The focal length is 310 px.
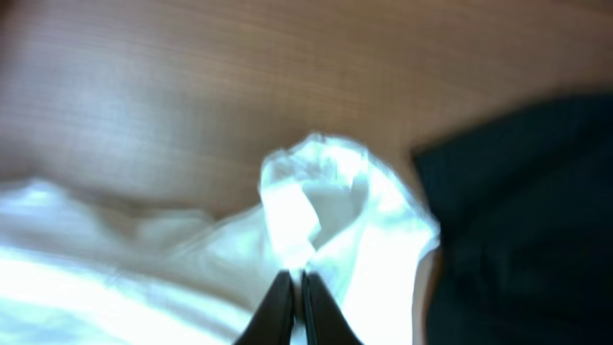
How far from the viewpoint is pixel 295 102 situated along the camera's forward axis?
301 millimetres

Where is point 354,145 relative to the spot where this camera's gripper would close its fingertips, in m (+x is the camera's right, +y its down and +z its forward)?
(0.050, -0.060, 0.206)

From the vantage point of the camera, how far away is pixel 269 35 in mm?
301

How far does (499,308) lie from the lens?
0.967 feet

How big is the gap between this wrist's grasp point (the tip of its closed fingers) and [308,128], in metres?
0.220

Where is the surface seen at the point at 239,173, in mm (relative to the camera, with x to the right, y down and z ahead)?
(-61, 2, 299)

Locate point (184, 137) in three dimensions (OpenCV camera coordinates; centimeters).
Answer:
(-11.5, -3.3, 29.8)

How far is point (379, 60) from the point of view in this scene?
303 mm

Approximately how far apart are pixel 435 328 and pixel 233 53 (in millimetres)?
330

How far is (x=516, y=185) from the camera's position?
0.294 meters

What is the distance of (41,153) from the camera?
11.62 inches

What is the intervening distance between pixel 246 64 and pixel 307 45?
2.45 inches

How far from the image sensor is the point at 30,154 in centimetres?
29.5

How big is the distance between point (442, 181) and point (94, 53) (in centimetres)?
35.6

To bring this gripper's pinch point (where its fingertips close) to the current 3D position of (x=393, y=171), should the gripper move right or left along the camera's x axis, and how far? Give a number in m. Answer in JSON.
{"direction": "right", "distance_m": 0.087}

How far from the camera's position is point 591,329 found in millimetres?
297

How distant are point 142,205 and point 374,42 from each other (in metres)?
0.274

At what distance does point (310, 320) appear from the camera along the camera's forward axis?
6.4 centimetres

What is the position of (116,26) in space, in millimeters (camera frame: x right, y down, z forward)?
(-181, -140, 298)

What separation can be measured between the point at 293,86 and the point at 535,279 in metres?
0.297

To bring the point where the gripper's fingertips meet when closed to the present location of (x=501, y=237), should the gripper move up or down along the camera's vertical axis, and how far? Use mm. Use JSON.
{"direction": "down", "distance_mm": 26}

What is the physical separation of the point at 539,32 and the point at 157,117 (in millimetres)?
386
